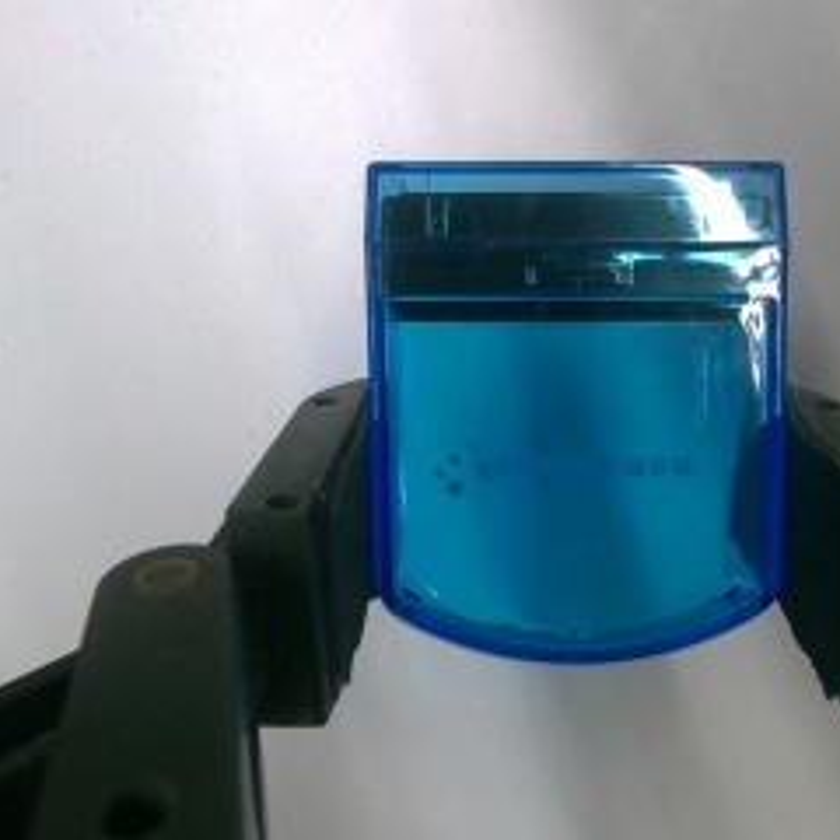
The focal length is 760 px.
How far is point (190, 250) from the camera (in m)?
0.153
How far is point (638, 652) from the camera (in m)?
0.089
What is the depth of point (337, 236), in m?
0.151
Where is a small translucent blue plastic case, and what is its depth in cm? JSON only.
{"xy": [575, 281], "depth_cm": 8.7}
